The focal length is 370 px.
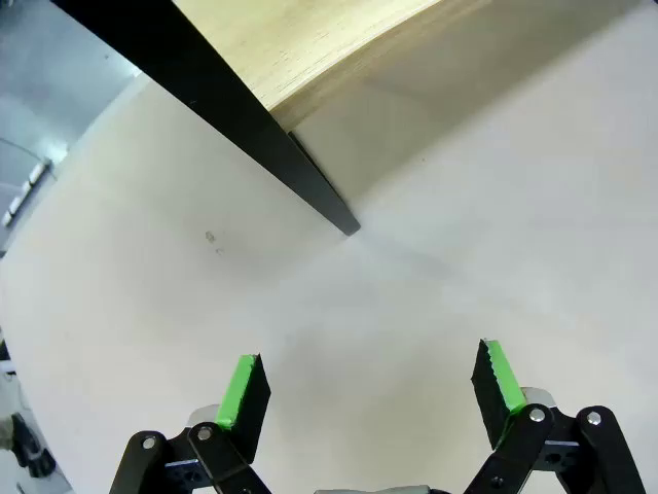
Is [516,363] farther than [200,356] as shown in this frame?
No

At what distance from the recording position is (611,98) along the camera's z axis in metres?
0.212

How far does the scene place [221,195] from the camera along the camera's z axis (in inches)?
10.27

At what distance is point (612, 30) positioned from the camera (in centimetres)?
21.4

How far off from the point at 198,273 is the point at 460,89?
0.229 meters

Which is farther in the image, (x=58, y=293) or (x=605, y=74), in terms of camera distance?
(x=58, y=293)

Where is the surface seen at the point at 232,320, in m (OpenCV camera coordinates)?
(-0.068, 0.047, 0.250)

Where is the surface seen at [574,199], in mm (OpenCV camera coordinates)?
(165, -36, 214)

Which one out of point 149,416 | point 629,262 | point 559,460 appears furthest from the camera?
point 149,416

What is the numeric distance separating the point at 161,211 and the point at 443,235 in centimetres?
20.8

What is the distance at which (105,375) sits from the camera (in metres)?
0.268

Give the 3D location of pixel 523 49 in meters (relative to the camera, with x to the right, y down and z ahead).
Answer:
(0.148, -0.155, 0.229)

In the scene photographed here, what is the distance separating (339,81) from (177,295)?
219 millimetres

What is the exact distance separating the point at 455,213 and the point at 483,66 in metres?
0.116

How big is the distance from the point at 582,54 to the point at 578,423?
11.11 inches

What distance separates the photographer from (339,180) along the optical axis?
0.245 m

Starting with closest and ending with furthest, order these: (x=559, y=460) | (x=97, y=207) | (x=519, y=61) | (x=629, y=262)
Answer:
(x=559, y=460) → (x=629, y=262) → (x=519, y=61) → (x=97, y=207)

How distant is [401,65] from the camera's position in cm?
24.6

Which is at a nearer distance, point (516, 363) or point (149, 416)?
point (516, 363)

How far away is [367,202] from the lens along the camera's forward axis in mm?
240

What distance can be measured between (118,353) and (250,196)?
0.171 metres

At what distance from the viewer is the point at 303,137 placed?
25.3cm

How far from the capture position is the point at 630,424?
186mm
